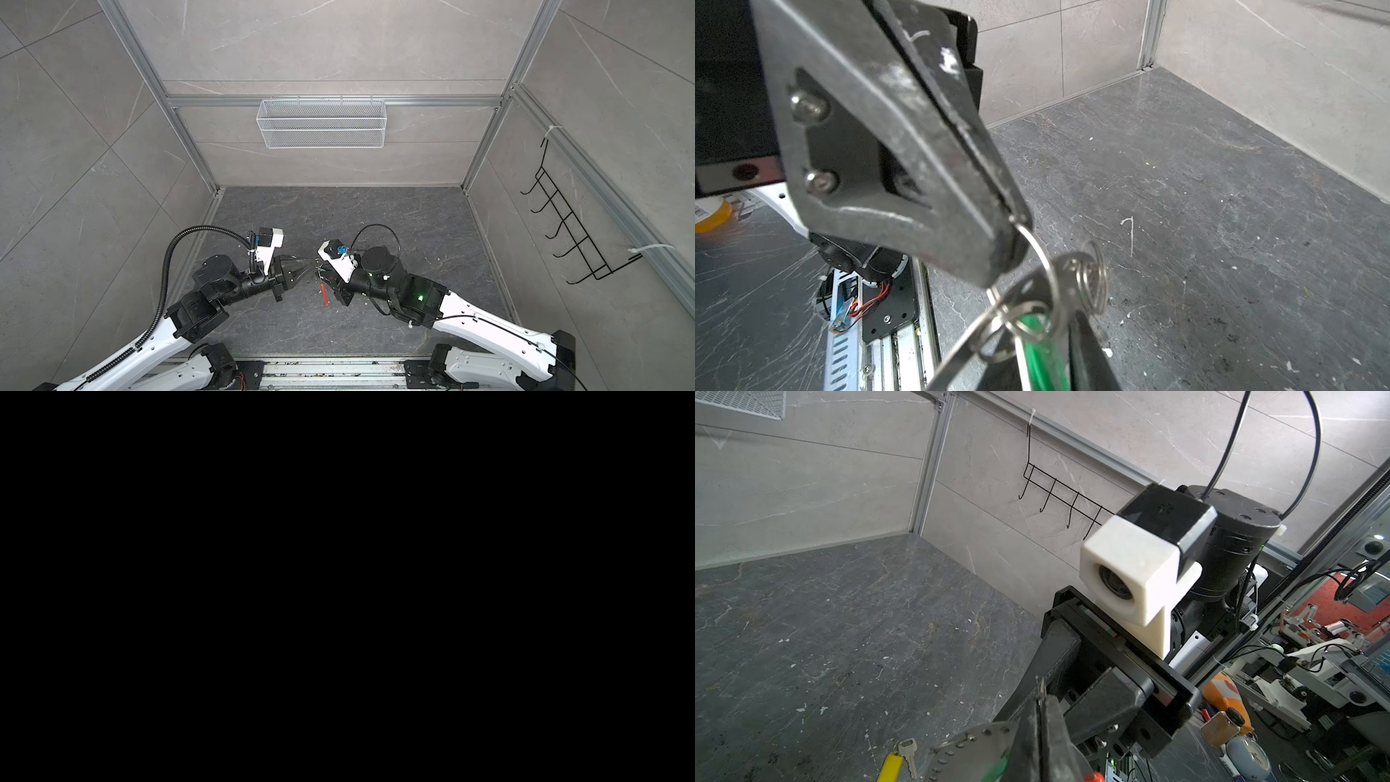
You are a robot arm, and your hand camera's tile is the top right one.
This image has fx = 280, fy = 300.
Need depth of the green-headed key at pixel [1042, 354] from the camera. (in millimeters) Return JSON.
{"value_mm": 71}
